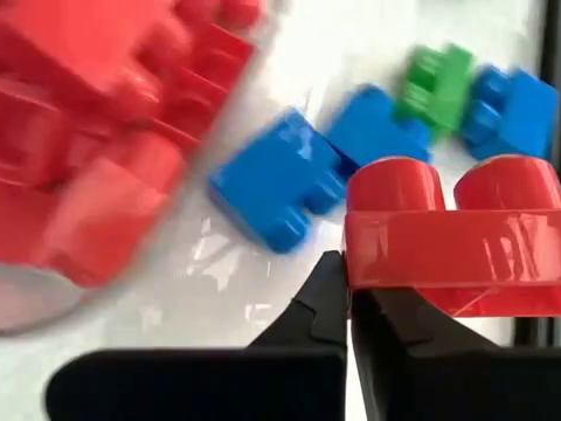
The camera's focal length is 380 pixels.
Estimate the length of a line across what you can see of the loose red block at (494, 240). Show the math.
True span ≈ 4.5 cm
Endpoints: (494, 159), (494, 316)
Apparent span = 316 - 159 = 157 px
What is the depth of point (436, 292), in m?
0.089
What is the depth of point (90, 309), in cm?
19.5
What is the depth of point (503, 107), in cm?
26.8
